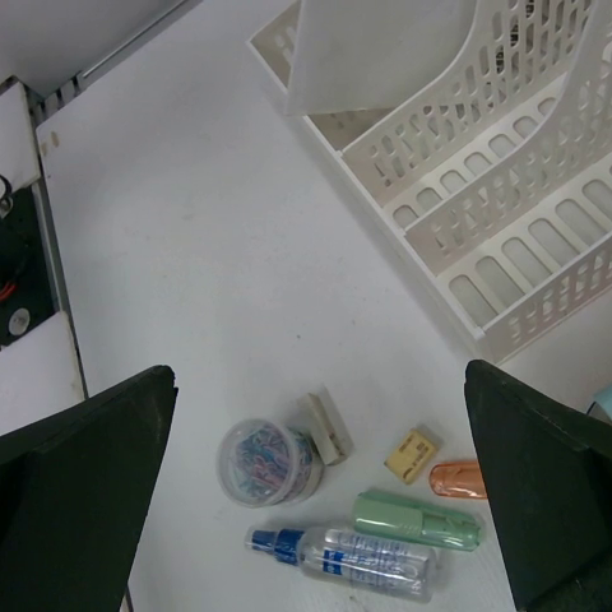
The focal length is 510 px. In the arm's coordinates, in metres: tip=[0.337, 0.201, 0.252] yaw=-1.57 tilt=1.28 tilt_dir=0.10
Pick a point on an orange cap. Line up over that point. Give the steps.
Orange cap: pixel (458, 480)
Going straight down, the gripper lands at: (436, 453)
Offset right in the picture ≈ 0.013 m
Offset up in the picture ≈ -0.018 m
Picture right, in the arm's axes = (cos(yaw), sin(yaw)) = (cos(-1.57), sin(-1.57)) = (0.001, -1.000)
Picture up, in the arm's axes = (-sin(yaw), cos(yaw)) = (1.000, 0.001)
Move = offset right * picture right + offset up * picture up = 0.013 * (0.001, -1.000) + (-0.018) * (1.000, 0.001) = (-0.018, -0.013) m
Goal = tip + move = (0.337, 0.201) + (-0.018, -0.013) = (0.319, 0.188) m
Distance to move = sqrt((-0.018)^2 + (-0.013)^2) = 0.022 m
Already lined up (within 0.02 m)? 0.022 >= 0.02, so no
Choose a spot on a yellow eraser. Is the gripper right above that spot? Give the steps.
Yellow eraser: pixel (411, 454)
Going straight down, the gripper lands at: (436, 453)
Offset right in the picture ≈ -0.017 m
Offset up in the picture ≈ 0.000 m
Picture right, in the arm's axes = (cos(yaw), sin(yaw)) = (cos(-1.57), sin(-1.57)) = (0.001, -1.000)
Picture up, in the arm's axes = (-sin(yaw), cos(yaw)) = (1.000, 0.001)
Move = offset right * picture right + offset up * picture up = -0.017 * (0.001, -1.000) + 0.000 * (1.000, 0.001) = (0.000, 0.017) m
Goal = tip + move = (0.337, 0.201) + (0.000, 0.017) = (0.337, 0.218) m
Distance to move = sqrt(0.000^2 + 0.017^2) = 0.017 m
Lined up (within 0.02 m)? 0.017 < 0.02, so yes
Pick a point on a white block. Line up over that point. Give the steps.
White block: pixel (328, 425)
Going straight down, the gripper lands at: (436, 453)
Offset right in the picture ≈ -0.078 m
Offset up in the picture ≈ 0.024 m
Picture right, in the arm's axes = (cos(yaw), sin(yaw)) = (cos(-1.57), sin(-1.57)) = (0.001, -1.000)
Picture up, in the arm's axes = (-sin(yaw), cos(yaw)) = (1.000, 0.001)
Move = offset right * picture right + offset up * picture up = -0.078 * (0.001, -1.000) + 0.024 * (1.000, 0.001) = (0.024, 0.078) m
Goal = tip + move = (0.337, 0.201) + (0.024, 0.078) = (0.361, 0.279) m
Distance to move = sqrt(0.024^2 + 0.078^2) = 0.082 m
Already lined up (within 0.02 m)? 0.082 >= 0.02, so no
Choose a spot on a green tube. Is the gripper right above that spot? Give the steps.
Green tube: pixel (417, 520)
Going straight down, the gripper lands at: (436, 453)
Offset right in the picture ≈ -0.015 m
Offset up in the picture ≈ -0.042 m
Picture right, in the arm's axes = (cos(yaw), sin(yaw)) = (cos(-1.57), sin(-1.57)) = (0.001, -1.000)
Picture up, in the arm's axes = (-sin(yaw), cos(yaw)) = (1.000, 0.001)
Move = offset right * picture right + offset up * picture up = -0.015 * (0.001, -1.000) + (-0.042) * (1.000, 0.001) = (-0.042, 0.015) m
Goal = tip + move = (0.337, 0.201) + (-0.042, 0.015) = (0.295, 0.216) m
Distance to move = sqrt((-0.042)^2 + 0.015^2) = 0.045 m
Lined up (within 0.02 m)? 0.045 >= 0.02, so no
